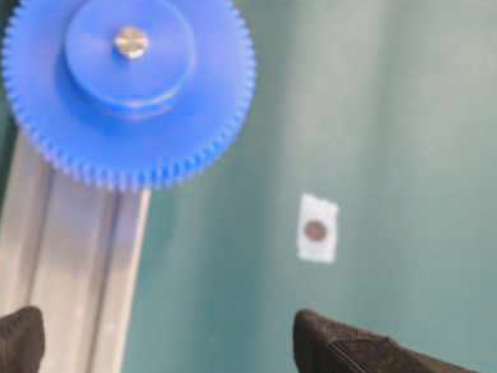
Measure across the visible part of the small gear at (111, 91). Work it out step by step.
Actual size ≈ 9.5 cm
Edges: (7, 91), (252, 91)
Size in pixels = 252 − 7 = 245 px
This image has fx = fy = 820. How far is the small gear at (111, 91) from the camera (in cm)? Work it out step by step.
Distance from the camera = focal length × actual size ÷ size in pixels = 820 × 9.5 ÷ 245 = 31.8 cm
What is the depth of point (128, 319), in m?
0.355
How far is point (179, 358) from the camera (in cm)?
35.1
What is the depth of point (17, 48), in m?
0.309
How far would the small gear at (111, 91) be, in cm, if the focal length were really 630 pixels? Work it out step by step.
Distance from the camera = focal length × actual size ÷ size in pixels = 630 × 9.5 ÷ 245 = 24.4 cm
